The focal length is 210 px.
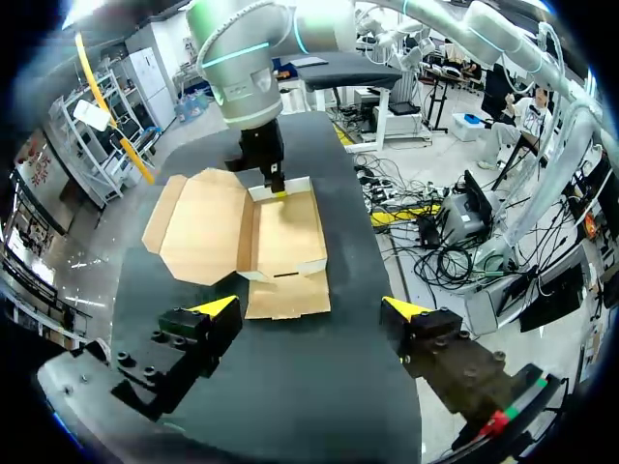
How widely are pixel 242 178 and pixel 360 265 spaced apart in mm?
370

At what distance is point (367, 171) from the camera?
1.523m

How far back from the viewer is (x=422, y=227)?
1086 mm

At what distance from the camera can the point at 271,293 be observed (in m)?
0.327

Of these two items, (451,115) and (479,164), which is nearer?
(479,164)

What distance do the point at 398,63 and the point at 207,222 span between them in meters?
1.965

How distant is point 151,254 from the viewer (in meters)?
0.409

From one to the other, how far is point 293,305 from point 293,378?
121 millimetres

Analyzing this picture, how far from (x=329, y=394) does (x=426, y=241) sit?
1.031m

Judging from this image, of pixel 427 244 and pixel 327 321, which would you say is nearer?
pixel 327 321

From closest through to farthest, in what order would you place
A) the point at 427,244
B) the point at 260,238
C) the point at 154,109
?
the point at 260,238 → the point at 427,244 → the point at 154,109

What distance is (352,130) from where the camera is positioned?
5.935 feet

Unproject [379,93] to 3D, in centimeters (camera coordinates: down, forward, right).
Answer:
(-145.7, 179.0, 74.4)

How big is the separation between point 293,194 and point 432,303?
2.950ft

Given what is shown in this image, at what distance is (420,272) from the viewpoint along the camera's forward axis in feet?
3.123

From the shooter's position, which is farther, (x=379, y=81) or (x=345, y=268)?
(x=379, y=81)

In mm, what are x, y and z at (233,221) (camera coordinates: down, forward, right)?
(-9, 360, -144)

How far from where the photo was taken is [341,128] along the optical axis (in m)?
1.886

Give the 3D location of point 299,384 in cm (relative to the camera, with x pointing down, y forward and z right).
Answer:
(24.0, 24.4, -1.8)

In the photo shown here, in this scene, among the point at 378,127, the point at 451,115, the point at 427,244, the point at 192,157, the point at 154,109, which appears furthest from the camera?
the point at 154,109

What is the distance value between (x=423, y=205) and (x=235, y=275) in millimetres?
1301

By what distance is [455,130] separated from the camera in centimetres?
180.2

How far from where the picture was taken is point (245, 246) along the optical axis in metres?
0.360
